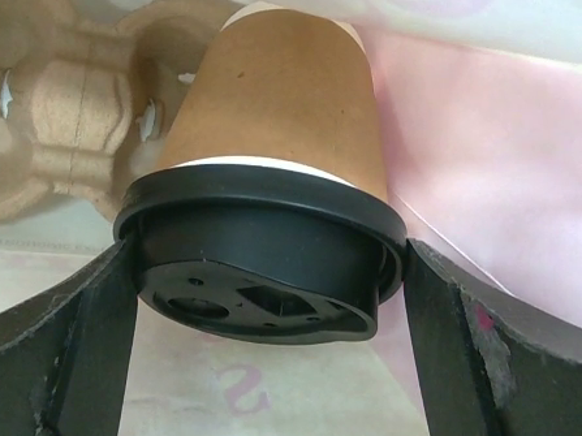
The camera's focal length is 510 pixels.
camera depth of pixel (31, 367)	0.08 m.
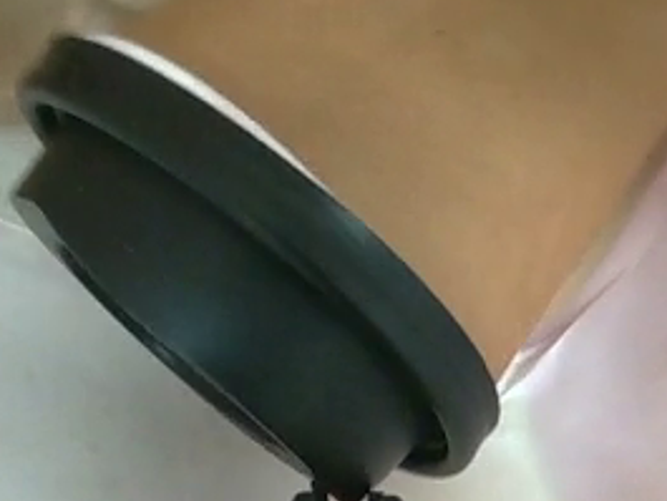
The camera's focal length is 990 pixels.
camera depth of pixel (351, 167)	0.13 m.
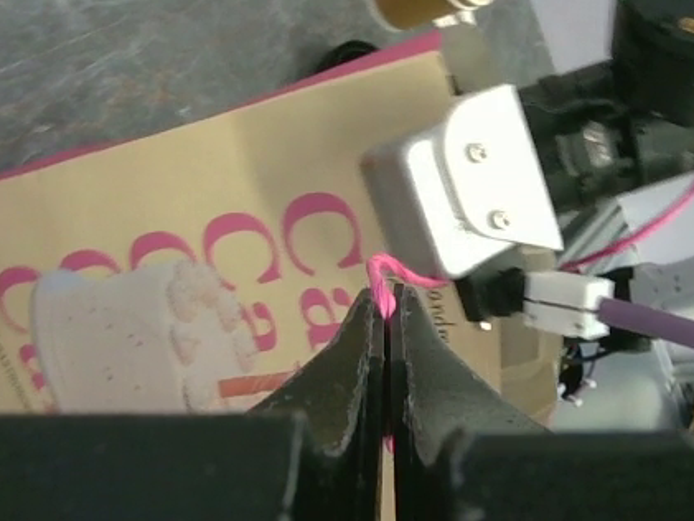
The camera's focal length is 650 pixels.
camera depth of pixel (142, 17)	0.45 m.
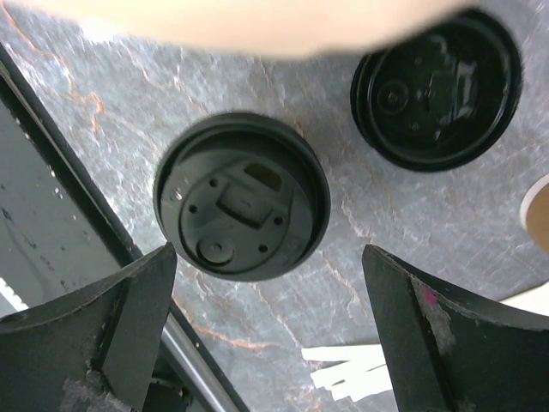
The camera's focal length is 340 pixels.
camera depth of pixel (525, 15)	0.20 m.
